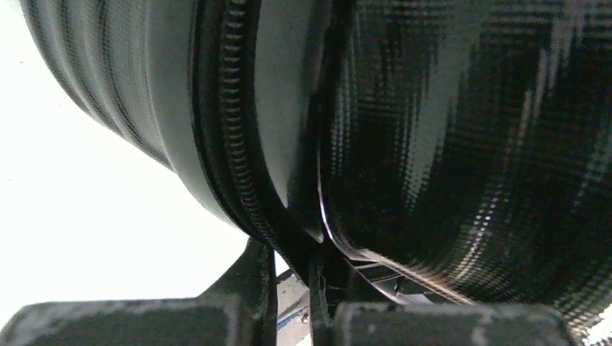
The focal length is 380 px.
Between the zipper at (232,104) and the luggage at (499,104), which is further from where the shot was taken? The zipper.
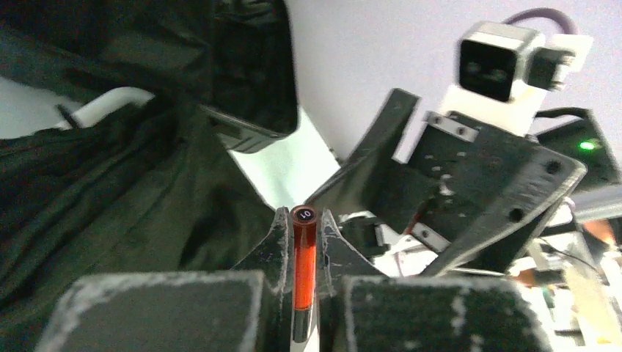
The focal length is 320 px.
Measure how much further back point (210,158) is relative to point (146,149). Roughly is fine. 11 centimeters.
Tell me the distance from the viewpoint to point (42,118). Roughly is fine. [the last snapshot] 36 centimeters.
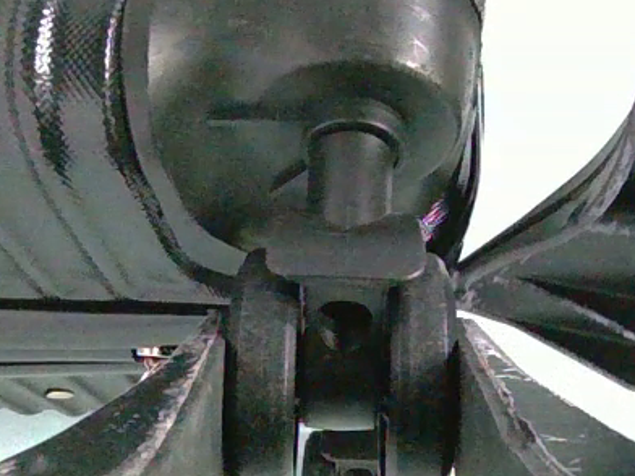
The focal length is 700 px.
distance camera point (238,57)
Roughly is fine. 14 centimeters.
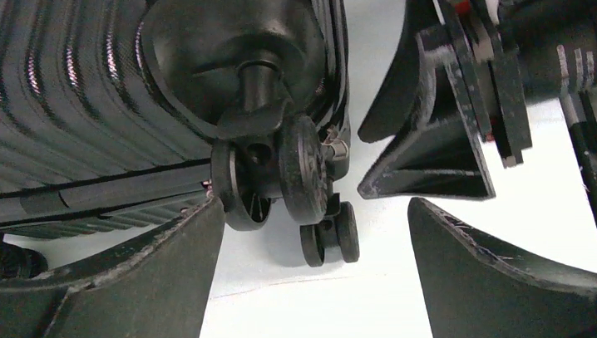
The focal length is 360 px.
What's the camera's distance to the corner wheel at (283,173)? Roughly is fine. 15 centimeters.
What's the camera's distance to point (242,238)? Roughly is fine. 35 centimeters.
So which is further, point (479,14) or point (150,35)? Point (150,35).
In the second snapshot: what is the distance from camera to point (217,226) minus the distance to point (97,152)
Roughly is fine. 10 centimeters.
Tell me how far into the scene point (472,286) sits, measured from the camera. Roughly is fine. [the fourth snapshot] 8 centimeters.
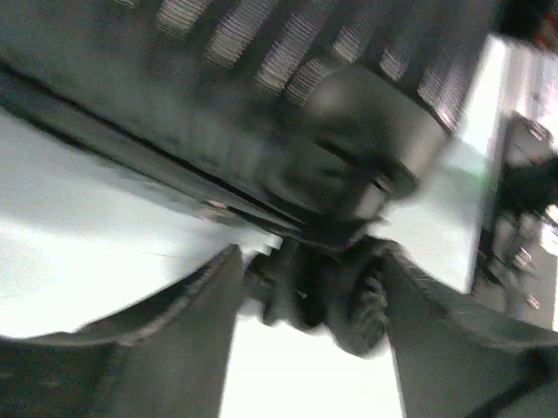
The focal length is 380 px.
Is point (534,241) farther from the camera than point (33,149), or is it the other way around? Point (534,241).
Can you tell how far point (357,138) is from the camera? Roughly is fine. 16 centimeters.
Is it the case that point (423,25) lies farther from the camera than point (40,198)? No.
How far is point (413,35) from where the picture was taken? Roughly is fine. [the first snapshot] 7 centimeters.
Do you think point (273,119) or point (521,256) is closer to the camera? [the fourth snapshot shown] Point (521,256).
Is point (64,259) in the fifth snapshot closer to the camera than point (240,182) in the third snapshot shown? No.
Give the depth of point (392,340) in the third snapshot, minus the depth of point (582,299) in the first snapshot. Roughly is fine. 5 centimeters.
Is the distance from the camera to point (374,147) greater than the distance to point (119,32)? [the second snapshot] No.
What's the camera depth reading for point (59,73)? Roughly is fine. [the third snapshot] 14 centimeters.
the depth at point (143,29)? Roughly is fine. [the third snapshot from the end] 14 centimeters.
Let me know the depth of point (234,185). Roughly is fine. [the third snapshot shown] 16 centimeters.
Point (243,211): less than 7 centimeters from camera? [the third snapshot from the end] No.
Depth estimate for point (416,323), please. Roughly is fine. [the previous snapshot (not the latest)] 29 centimeters.
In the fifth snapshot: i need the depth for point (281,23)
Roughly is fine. 15 centimeters.
